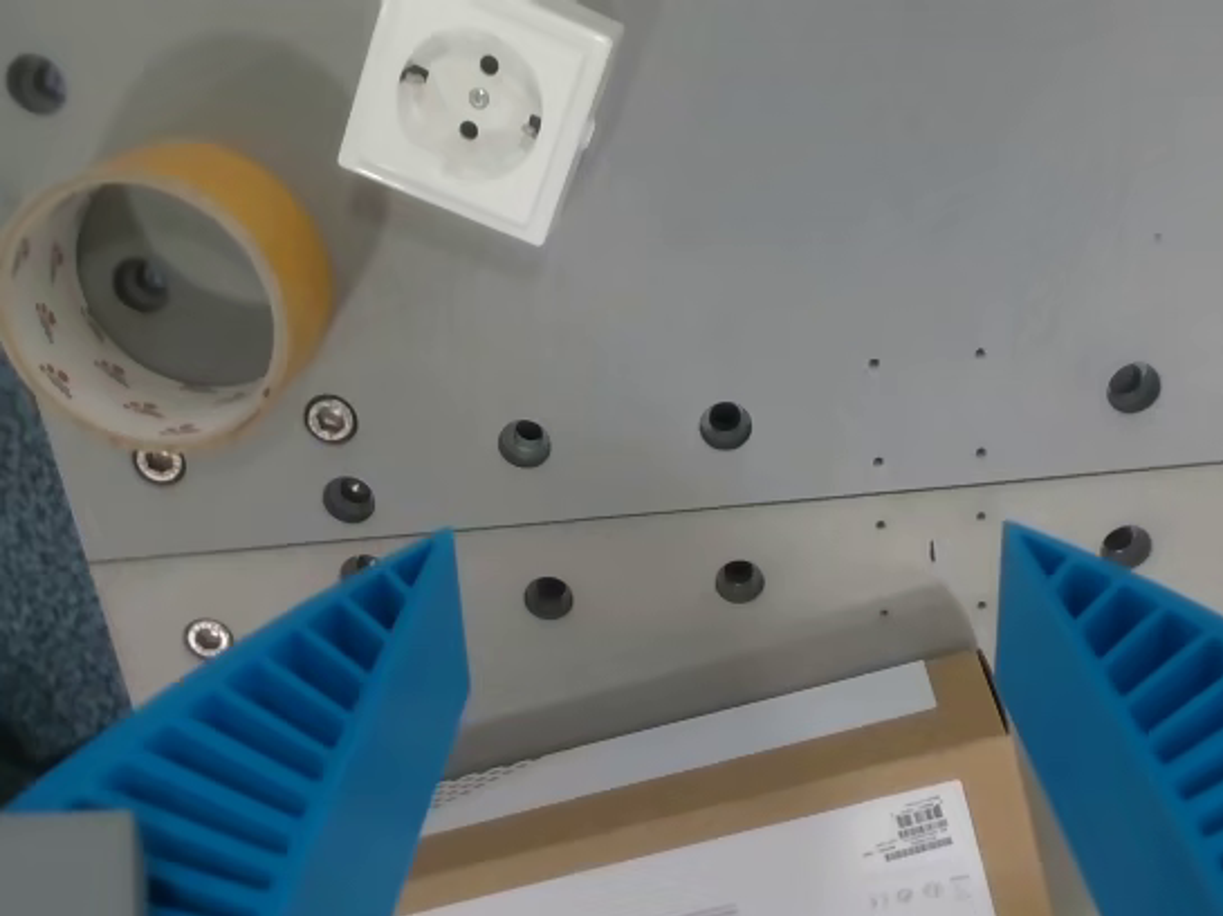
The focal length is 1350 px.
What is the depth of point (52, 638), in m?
1.46
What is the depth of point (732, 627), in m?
0.51
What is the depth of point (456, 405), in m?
0.47
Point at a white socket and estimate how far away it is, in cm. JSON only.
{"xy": [472, 117], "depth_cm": 39.6}
